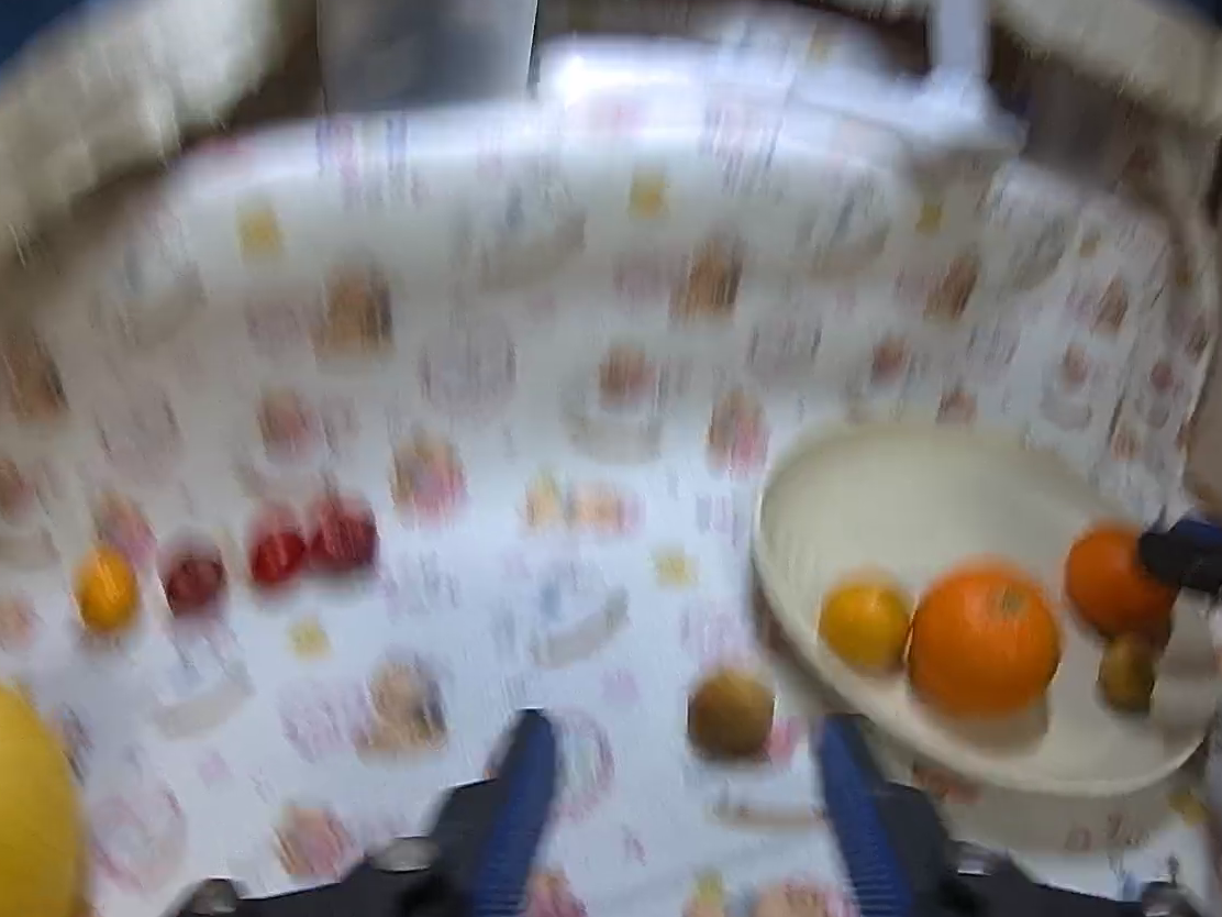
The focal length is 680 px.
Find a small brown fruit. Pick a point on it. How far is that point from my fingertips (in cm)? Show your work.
Where the fingertips would meet: pixel (679, 728), depth: about 13.1 cm
Small brown fruit: pixel (730, 714), depth: about 18.2 cm
Ahead = object depth - fingertip depth = 18.2 - 13.1 = 5.1 cm
Right of the fingertips: about 1.4 cm
Down from the fingertips: about 1.0 cm
Straight-line distance = sqrt(ahead^2 + right^2 + down^2) = sqrt(5.1^2 + 1.4^2 + 1.0^2) = 5.4 cm
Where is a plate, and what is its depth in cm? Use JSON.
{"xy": [901, 500], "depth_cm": 28.5}
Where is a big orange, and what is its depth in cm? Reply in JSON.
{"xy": [987, 644], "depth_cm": 18.1}
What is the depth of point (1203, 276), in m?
0.319
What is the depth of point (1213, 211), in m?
0.311
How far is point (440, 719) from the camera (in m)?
0.190
